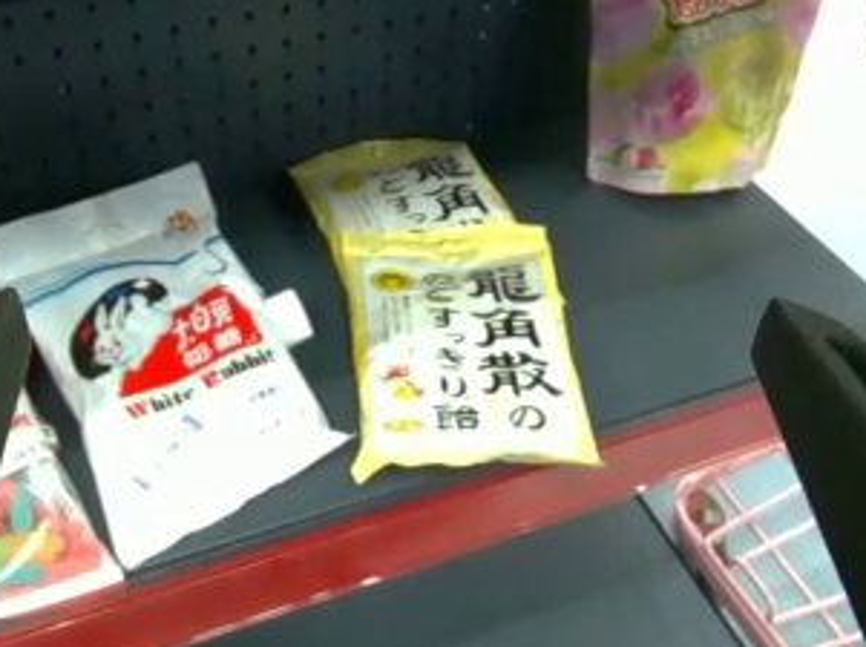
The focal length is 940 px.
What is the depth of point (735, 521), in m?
0.966
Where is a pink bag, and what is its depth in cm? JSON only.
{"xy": [706, 24], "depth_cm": 62.4}
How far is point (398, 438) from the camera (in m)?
0.503
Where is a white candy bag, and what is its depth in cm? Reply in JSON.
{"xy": [162, 355], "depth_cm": 51.7}
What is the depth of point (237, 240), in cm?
63.9
